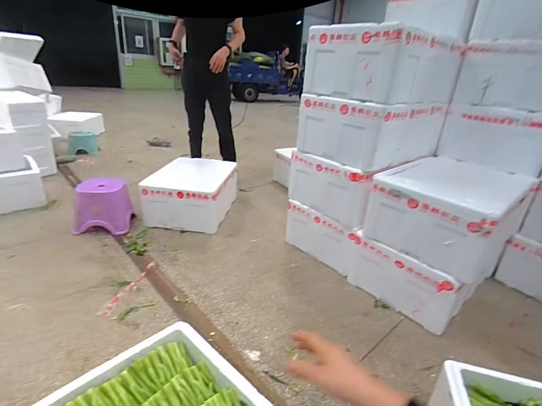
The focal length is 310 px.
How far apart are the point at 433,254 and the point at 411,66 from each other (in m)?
0.712

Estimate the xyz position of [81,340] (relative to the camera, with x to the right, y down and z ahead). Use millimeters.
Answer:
(-632, 459, 1030)

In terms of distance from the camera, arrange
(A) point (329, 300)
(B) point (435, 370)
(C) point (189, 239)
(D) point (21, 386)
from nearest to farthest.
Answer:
(D) point (21, 386)
(B) point (435, 370)
(A) point (329, 300)
(C) point (189, 239)

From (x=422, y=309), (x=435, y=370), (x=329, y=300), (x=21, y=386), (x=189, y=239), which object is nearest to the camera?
(x=21, y=386)

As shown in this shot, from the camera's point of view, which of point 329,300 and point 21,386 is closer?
point 21,386

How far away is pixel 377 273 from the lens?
1.303 m

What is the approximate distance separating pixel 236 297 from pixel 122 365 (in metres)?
0.595

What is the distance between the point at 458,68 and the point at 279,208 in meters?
1.317

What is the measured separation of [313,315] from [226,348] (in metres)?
0.383

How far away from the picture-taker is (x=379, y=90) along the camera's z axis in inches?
45.23

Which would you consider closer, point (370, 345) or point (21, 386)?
point (21, 386)

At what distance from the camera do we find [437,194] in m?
1.578

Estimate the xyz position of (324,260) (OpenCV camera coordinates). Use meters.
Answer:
(0.265, 0.290, 1.541)

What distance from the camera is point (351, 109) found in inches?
48.94

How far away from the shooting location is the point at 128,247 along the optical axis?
1545 mm

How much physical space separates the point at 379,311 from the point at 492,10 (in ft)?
4.555

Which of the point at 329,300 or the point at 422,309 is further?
the point at 329,300

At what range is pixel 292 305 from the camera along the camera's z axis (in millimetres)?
1279

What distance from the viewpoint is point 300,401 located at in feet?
2.961

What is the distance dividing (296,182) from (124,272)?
898mm

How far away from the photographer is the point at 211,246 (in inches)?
63.84

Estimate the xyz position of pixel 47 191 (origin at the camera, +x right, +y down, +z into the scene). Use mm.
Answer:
(-1411, -74, 1951)

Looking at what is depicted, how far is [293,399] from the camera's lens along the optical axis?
0.907 meters
